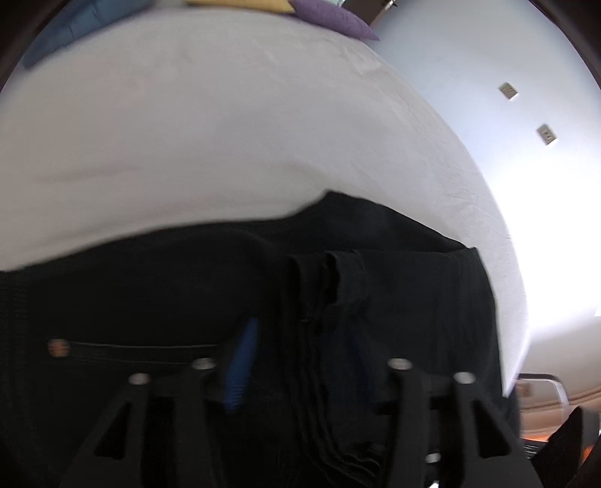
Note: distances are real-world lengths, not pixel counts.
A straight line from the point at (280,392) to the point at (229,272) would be 72 millimeters long.
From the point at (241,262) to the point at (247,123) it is 136 millimeters.
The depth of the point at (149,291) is 107 millimeters.
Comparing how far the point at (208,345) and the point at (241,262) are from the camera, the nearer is the point at (208,345).
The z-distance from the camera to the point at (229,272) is 125 millimeters.
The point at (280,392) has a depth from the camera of 108 millimeters.
